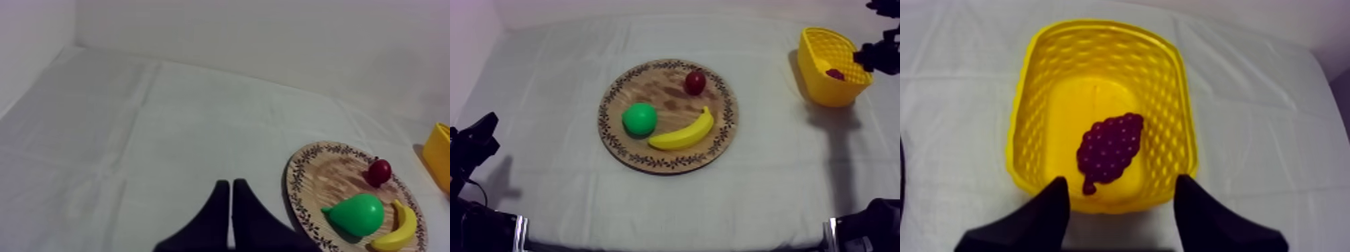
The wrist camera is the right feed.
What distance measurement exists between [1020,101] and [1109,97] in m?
0.16

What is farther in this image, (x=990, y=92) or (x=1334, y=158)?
(x=1334, y=158)

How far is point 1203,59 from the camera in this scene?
1.493 feet

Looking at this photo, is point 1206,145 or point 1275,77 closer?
point 1206,145

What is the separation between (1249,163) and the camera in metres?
0.39

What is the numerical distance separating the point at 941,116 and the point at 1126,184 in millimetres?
276

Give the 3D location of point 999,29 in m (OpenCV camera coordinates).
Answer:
(-0.225, -0.165, 0.377)

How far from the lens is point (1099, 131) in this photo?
12.05 inches

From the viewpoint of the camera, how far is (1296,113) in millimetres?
471

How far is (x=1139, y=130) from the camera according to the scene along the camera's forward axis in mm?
324

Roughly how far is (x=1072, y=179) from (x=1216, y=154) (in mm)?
213

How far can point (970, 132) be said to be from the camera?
30.0 cm

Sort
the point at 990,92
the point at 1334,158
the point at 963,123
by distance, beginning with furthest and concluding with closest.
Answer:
the point at 1334,158
the point at 990,92
the point at 963,123

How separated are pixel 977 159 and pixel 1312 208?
1.824 ft

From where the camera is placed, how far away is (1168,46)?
0.31m

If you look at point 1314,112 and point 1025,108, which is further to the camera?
point 1314,112

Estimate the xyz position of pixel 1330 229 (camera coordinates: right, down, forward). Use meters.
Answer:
(0.393, 0.204, 0.377)

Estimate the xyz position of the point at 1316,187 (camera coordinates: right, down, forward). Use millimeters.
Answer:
(362, 120, 408)

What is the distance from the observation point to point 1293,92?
49.7 cm

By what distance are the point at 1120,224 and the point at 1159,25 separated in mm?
356

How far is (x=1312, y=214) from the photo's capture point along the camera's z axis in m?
0.38

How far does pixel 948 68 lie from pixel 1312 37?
847mm

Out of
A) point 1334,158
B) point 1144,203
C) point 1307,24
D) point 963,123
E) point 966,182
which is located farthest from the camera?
point 1307,24
